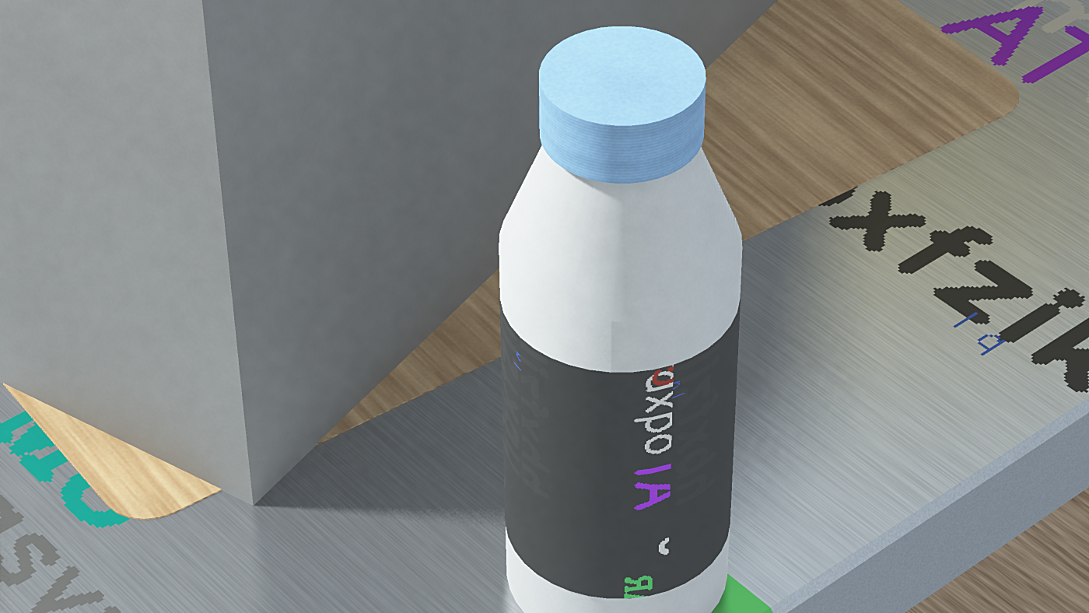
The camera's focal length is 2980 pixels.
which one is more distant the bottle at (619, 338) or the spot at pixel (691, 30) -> spot at pixel (691, 30)
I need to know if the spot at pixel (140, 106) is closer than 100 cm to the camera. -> yes
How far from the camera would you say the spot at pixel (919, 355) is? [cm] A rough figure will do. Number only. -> 67
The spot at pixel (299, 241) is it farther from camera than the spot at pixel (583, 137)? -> yes
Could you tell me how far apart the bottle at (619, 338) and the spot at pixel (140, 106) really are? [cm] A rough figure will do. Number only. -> 11
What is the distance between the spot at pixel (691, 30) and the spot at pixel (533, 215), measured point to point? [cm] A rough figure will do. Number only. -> 20
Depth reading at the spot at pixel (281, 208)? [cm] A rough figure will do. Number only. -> 60
